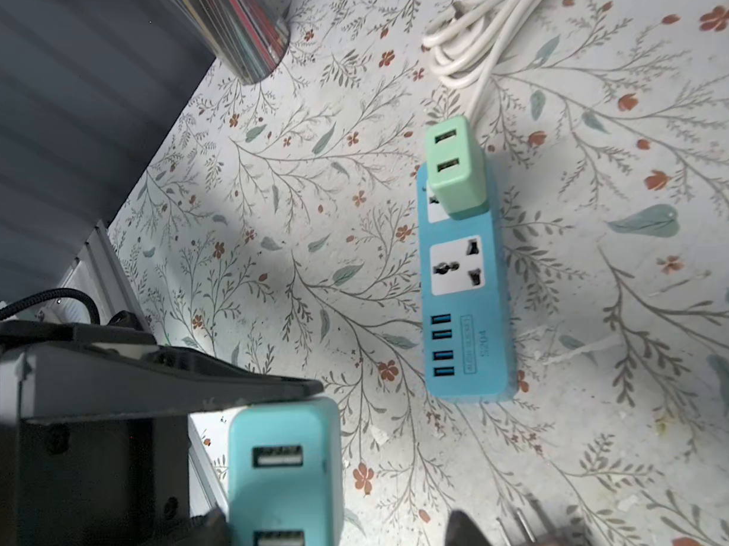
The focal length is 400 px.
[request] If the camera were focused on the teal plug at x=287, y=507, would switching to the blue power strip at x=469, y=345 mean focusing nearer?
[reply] No.
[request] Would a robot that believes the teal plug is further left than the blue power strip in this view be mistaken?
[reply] No.
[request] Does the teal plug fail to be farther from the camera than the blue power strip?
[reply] Yes.
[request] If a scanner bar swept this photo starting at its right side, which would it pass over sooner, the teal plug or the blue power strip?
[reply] The blue power strip.
